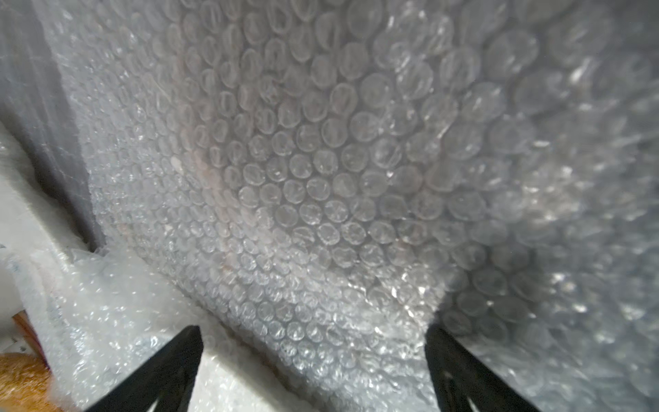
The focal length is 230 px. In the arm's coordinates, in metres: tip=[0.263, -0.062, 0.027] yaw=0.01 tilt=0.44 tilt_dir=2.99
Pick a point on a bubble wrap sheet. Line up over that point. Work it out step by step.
Bubble wrap sheet: pixel (367, 168)
Where the gripper would land: (339, 304)
Error right in the image ≈ 0.009 m
Error up in the image ≈ 0.064 m
Image right, in the arm's axes = (cos(yaw), sin(yaw)) = (cos(0.01), sin(0.01)) = (1.000, 0.010)
Image up, in the arm's axes = (-sin(yaw), cos(yaw)) = (-0.010, 1.000)
Move = error right × image right + error up × image up = 0.009 × (1.000, 0.010) + 0.064 × (-0.010, 1.000) = (0.008, 0.064) m
Target = tip + move = (0.263, -0.062) + (0.008, 0.064) = (0.271, 0.002) m
Length of the move = √(0.008² + 0.064²) = 0.064 m
Lined up already (within 0.02 m)? 0.064 ≥ 0.02, so no
